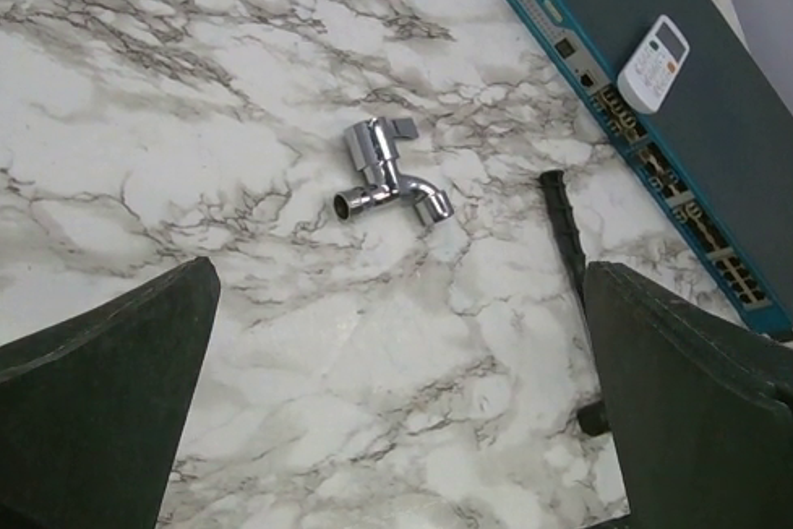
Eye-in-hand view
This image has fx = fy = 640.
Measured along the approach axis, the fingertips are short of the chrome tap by 8 inches.
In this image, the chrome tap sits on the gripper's left.
